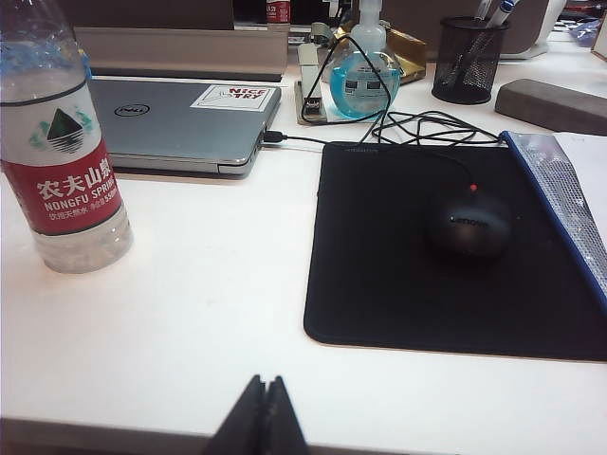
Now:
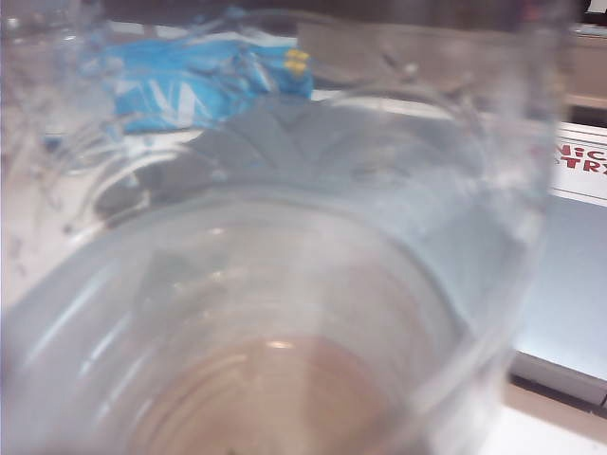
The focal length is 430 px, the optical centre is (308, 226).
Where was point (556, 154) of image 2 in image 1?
[233, 92]
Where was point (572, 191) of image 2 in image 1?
[233, 106]
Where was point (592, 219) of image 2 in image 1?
[237, 115]
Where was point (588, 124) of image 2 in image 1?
[271, 81]
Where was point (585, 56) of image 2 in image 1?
[268, 41]
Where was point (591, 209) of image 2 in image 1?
[238, 112]
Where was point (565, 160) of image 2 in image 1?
[237, 95]
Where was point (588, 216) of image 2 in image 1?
[236, 114]
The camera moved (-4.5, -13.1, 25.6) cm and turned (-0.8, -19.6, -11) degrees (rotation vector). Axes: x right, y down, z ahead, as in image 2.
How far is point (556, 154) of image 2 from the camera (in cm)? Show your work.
In image 1: (233, 92)
Lens distortion: small
With the camera's turn undone = (233, 92) rotated by (0.8, 19.6, 11) degrees = (409, 86)
Disparity in x = 409 - 556 = -147 px
Pixels from centre = 409 - 308 = 101 px
Depth = (focal length * move right - pixels from centre * move ahead) / disparity = (430 * (-4.5) - 101 * 25.6) / (-147) = (-1935 - 2585.6) / (-147) = -4520.6 / (-147) = 30.8 cm
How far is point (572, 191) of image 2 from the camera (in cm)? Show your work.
In image 1: (233, 106)
Lens distortion: small
With the camera's turn undone = (233, 106) rotated by (0.8, 19.6, 11) degrees = (406, 100)
Disparity in x = 406 - 572 = -166 px
Pixels from centre = 406 - 308 = 98 px
Depth = (focal length * move right - pixels from centre * move ahead) / disparity = (430 * (-4.5) - 98 * 25.6) / (-166) = (-1935 - 2508.8) / (-166) = -4443.8 / (-166) = 26.8 cm
